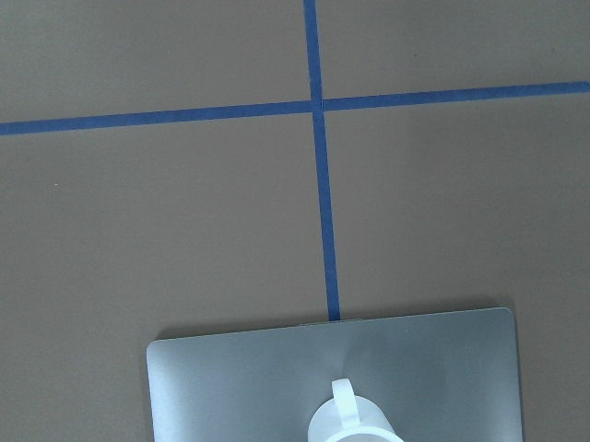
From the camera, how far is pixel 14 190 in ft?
1.16

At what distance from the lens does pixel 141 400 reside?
0.36 meters

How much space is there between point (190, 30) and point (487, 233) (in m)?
0.30

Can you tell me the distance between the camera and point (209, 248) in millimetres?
359

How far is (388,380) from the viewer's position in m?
0.35

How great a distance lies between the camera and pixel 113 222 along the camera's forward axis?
0.36m

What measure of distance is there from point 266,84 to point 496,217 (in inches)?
8.86

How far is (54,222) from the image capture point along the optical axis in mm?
355

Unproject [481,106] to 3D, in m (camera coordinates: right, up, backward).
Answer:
(0.158, 0.099, -0.363)

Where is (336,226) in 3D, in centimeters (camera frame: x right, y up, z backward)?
(3.5, -0.3, -36.2)

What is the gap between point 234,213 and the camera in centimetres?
35.9

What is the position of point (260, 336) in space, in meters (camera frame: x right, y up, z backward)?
(-0.029, -0.094, -0.353)

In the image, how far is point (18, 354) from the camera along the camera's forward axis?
356 millimetres

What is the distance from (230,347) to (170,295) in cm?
6.7

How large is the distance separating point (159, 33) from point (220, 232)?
0.17 metres

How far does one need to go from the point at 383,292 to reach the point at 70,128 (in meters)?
0.29

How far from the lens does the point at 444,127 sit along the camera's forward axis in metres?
0.36

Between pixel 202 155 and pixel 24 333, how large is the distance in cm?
21.1
